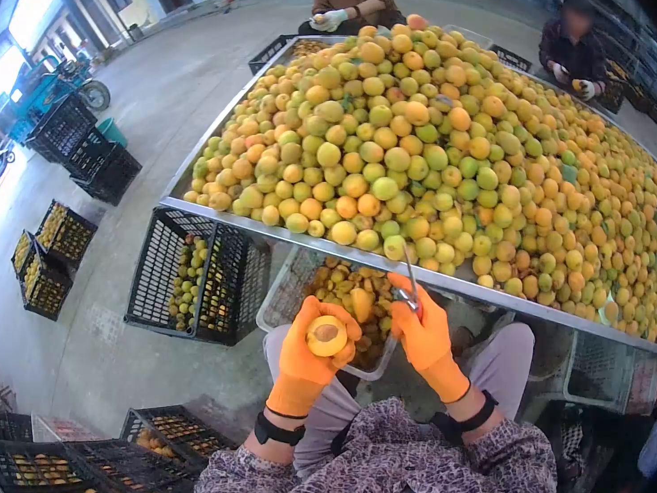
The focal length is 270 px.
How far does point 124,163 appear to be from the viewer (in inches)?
49.29

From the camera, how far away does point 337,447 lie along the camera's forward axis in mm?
386

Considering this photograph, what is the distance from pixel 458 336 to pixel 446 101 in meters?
0.710

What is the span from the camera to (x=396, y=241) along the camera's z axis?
504 millimetres

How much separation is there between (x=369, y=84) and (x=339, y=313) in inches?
18.10

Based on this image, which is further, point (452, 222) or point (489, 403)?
point (452, 222)

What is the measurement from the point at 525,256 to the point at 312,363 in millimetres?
515

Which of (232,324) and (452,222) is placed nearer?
(452,222)

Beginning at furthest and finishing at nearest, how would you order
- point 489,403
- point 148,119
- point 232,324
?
point 148,119 > point 232,324 > point 489,403

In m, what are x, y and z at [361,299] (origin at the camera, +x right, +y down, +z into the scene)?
(0.049, 0.077, 0.398)

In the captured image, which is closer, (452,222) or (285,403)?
(285,403)

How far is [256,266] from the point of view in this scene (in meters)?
1.032

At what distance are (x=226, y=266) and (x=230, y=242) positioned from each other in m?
0.094

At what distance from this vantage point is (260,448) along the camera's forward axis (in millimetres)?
283

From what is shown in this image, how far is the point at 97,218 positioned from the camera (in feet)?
4.113

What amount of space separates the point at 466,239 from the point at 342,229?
0.254 metres

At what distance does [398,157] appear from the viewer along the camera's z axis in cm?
49.4

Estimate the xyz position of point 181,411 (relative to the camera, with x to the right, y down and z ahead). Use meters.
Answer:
(-0.541, 0.629, 0.785)

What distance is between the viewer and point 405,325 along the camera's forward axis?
30.4cm

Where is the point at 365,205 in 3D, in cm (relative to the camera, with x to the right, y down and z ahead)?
(7.3, -7.9, 52.5)

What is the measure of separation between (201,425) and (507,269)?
3.481ft

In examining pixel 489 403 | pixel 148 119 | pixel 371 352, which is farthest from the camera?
pixel 148 119

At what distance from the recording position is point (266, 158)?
1.852ft
